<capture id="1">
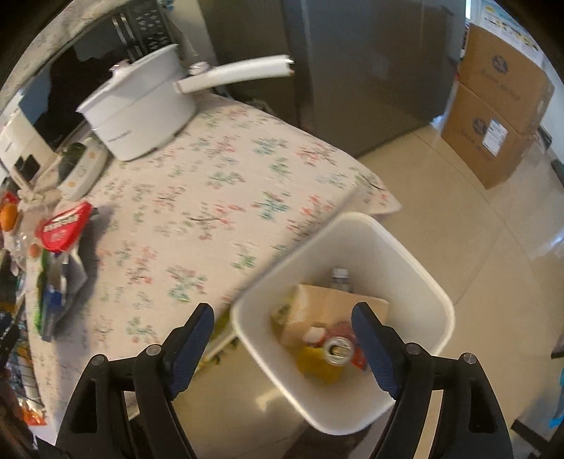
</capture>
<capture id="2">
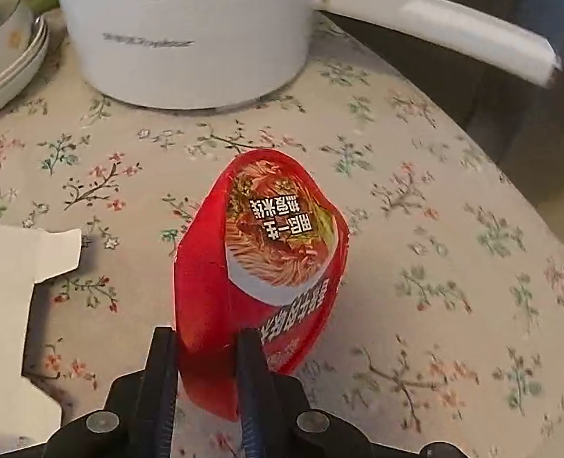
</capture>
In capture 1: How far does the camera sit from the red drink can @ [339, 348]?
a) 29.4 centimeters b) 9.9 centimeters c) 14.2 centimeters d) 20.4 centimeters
a
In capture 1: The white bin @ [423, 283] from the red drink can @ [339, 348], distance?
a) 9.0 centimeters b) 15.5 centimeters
b
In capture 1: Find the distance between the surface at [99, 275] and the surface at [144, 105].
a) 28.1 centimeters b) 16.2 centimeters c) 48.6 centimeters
a
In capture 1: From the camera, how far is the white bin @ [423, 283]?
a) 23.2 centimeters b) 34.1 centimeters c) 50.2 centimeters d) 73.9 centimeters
a
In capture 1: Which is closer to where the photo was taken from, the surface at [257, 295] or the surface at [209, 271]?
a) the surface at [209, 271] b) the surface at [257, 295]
a
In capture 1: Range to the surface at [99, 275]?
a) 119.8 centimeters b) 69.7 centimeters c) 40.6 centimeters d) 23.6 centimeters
d
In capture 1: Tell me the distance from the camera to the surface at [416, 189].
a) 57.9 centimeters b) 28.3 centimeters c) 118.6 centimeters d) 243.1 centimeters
a
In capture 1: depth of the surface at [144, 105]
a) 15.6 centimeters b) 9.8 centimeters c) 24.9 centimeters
c
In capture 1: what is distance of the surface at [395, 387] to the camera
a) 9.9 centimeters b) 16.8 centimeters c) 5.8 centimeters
c
